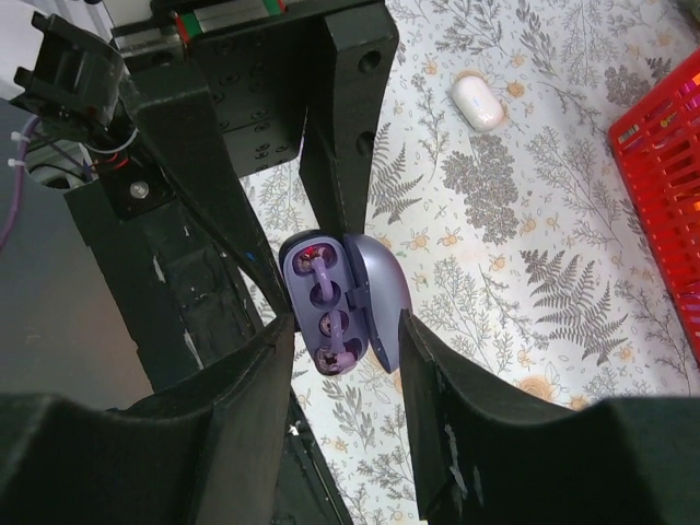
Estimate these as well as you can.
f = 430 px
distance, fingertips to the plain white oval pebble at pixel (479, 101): 0.421 m
